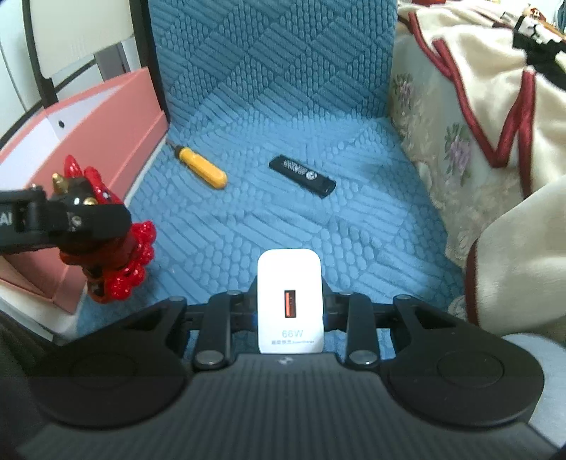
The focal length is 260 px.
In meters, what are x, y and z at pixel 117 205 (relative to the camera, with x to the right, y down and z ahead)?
(-0.098, -0.009, 0.129)

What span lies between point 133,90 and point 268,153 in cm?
22.2

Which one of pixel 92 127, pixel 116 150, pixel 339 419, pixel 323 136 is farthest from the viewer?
pixel 323 136

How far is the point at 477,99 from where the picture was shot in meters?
0.167

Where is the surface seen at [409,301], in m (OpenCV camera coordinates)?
(0.044, 0.028, 0.084)

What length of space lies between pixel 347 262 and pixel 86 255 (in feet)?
0.650

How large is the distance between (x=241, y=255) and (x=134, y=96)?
284 millimetres

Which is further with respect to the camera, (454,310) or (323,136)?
(323,136)

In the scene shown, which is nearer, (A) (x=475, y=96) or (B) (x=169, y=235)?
(A) (x=475, y=96)

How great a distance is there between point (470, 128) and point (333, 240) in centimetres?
16.4

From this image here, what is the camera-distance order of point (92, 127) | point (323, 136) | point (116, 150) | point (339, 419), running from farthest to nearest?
1. point (323, 136)
2. point (116, 150)
3. point (92, 127)
4. point (339, 419)

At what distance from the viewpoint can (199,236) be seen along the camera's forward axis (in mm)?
250

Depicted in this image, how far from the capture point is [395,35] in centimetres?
29.1

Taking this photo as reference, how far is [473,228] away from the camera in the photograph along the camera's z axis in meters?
0.186

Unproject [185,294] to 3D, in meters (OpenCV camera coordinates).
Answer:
(-0.088, 0.062, 0.209)

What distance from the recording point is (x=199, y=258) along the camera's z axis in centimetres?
23.4

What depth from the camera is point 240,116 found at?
0.388 meters

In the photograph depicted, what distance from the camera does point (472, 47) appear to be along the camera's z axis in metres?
0.157

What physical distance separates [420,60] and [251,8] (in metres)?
0.238

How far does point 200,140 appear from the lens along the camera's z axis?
366 mm

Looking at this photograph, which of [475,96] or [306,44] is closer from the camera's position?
[475,96]

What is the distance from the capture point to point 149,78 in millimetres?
330

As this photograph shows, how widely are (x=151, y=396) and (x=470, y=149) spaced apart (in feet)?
0.860
